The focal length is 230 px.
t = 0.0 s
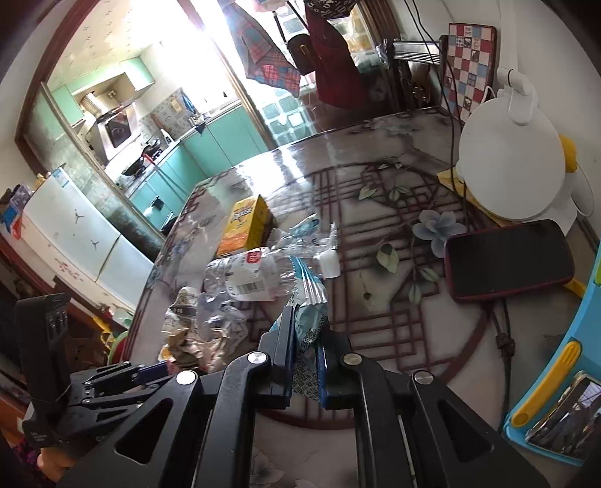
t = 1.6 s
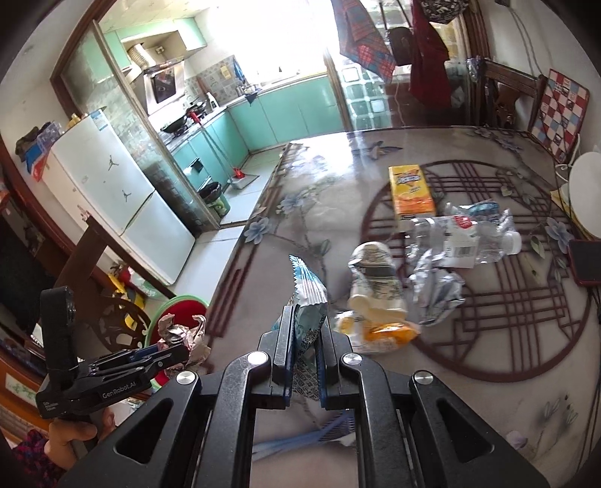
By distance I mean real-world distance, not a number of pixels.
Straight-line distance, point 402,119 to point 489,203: 91 centimetres.
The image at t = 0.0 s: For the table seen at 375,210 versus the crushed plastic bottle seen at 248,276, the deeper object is the table.
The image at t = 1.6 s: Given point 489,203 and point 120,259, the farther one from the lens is point 120,259.
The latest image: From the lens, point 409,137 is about 50 centimetres away.
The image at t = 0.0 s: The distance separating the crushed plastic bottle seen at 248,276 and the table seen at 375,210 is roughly 20 centimetres.
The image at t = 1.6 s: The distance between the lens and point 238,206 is 202 centimetres.
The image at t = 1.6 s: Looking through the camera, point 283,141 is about 258 centimetres away.
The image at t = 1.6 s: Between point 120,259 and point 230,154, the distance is 163 centimetres.
